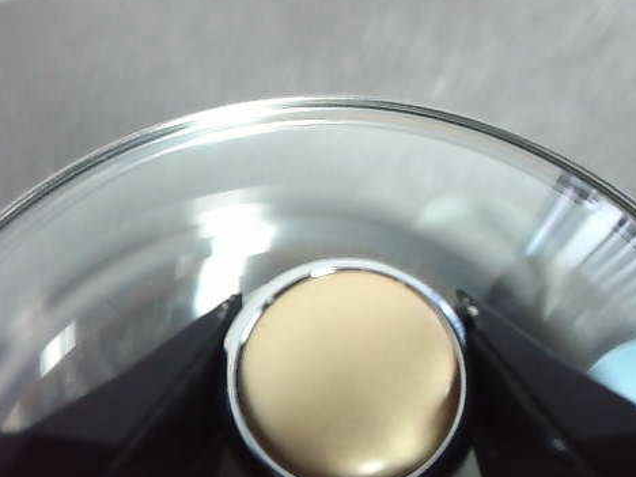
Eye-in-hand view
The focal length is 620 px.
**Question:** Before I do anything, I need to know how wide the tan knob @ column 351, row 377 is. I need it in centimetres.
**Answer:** 3.4

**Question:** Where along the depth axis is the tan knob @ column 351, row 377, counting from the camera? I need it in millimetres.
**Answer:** 95

